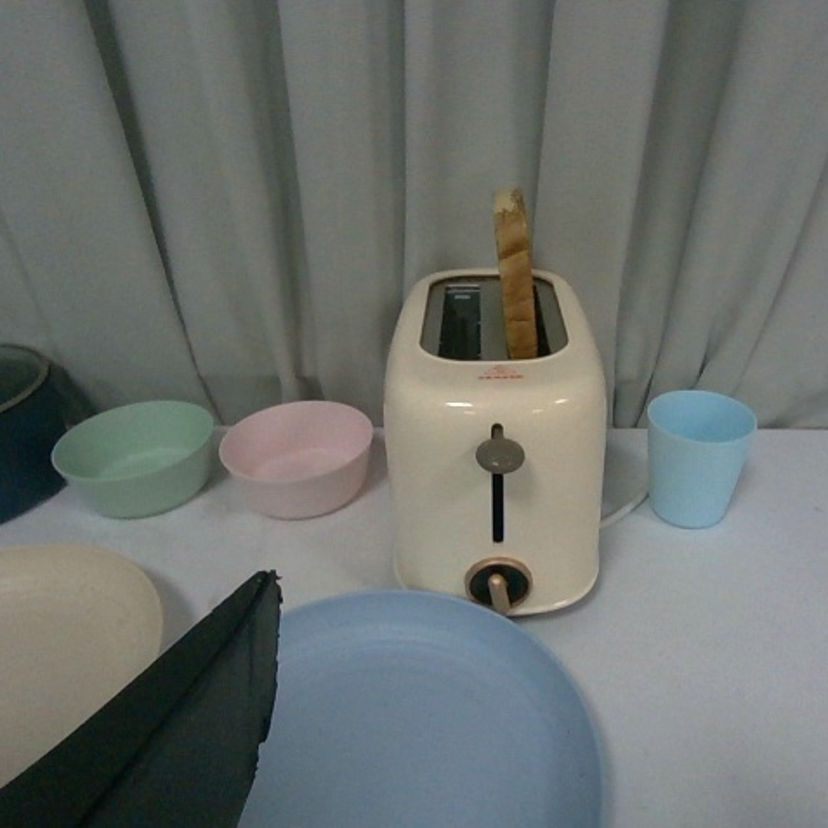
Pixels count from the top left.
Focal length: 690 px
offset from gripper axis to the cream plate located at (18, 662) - 11 in left / 10 in down
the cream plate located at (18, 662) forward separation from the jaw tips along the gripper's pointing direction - 8 in
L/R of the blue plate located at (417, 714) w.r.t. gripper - Left
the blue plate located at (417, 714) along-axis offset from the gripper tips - 7 in
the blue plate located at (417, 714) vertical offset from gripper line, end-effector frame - 10 in down
